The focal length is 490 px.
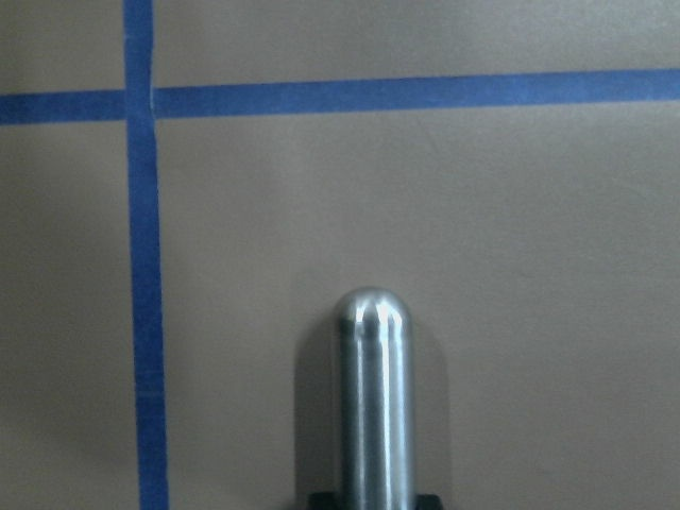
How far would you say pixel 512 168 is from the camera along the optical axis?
0.508 ft

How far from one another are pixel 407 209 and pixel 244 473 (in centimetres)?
9.9

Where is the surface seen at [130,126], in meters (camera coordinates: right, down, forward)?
(-0.067, -0.042, 0.158)

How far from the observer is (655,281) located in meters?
0.154

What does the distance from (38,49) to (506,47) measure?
149 mm

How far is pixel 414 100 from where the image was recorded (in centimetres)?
15.5

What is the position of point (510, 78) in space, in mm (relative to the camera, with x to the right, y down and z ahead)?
(53, -56, 154)

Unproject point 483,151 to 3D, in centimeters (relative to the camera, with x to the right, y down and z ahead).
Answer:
(4.5, -3.3, 15.5)

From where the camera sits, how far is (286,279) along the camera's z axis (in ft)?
0.516

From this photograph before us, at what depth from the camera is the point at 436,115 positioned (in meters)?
0.155

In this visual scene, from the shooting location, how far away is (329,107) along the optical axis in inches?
6.15

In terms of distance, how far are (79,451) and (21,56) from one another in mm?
129

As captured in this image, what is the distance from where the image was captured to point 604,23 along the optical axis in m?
0.153

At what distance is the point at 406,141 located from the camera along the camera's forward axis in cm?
15.6

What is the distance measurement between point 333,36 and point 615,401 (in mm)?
145

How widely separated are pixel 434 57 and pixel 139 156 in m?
0.098

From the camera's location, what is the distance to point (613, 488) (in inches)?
6.13
